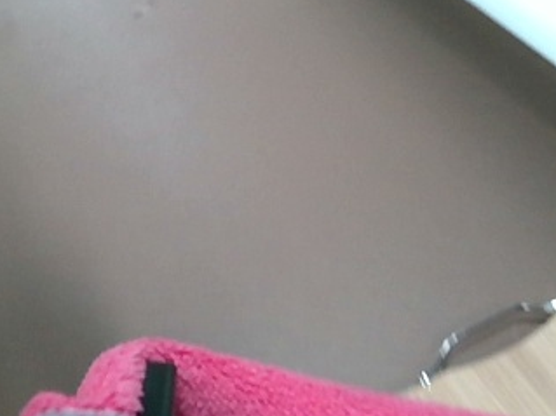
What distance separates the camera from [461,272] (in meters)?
0.486

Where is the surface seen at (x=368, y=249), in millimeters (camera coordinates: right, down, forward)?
(64, 29, 503)

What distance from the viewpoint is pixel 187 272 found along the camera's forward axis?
503 millimetres

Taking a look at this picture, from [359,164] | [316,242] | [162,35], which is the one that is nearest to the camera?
[316,242]

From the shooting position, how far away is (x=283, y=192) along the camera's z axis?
543 mm

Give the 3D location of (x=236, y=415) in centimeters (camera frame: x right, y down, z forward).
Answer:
(-1.1, 5.0, 16.6)

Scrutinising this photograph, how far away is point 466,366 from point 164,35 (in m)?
0.443

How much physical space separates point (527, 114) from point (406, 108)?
0.094 metres

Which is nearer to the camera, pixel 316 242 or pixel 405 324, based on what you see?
pixel 405 324

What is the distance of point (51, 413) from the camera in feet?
0.432

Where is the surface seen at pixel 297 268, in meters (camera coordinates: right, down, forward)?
(0.012, 0.043, 0.498)

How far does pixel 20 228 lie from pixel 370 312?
289 millimetres

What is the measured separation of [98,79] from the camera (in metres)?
0.657

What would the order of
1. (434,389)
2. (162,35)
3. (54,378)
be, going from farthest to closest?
1. (162,35)
2. (54,378)
3. (434,389)

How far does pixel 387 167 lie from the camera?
1.805 feet

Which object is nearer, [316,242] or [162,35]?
[316,242]

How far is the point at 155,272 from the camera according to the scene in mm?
505

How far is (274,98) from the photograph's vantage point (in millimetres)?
615

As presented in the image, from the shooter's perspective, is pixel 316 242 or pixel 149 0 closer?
pixel 316 242

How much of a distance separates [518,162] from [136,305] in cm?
31.0

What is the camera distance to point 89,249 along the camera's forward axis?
0.524 metres

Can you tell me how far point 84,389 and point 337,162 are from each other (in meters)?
0.429

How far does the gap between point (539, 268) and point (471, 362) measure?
9.0 centimetres
